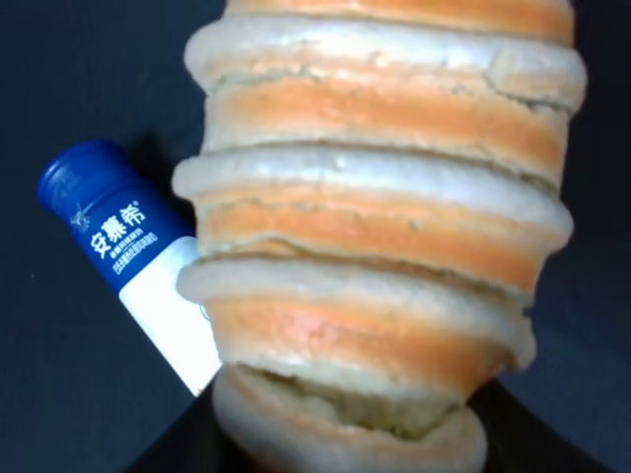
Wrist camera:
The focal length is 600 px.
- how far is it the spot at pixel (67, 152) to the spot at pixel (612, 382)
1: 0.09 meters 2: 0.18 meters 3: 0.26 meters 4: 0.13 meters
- 3
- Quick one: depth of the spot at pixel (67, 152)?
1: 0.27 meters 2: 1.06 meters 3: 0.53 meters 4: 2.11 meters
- 1
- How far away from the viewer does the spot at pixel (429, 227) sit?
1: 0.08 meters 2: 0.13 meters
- 1
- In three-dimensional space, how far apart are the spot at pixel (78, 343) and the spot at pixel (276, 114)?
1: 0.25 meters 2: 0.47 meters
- 1
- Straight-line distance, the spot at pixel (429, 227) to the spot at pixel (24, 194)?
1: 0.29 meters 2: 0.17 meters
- 1
